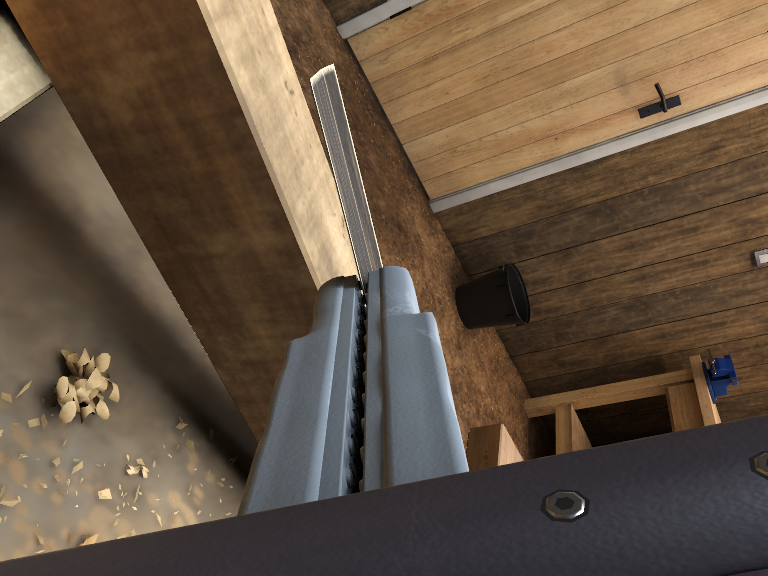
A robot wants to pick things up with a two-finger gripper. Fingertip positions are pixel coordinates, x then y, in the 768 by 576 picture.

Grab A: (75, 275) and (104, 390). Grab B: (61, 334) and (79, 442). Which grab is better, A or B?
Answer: B

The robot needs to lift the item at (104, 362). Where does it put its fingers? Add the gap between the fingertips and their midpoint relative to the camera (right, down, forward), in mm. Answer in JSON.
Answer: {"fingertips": [[60, 327], [92, 447]], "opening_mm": 58, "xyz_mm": [-144, 47, 312]}

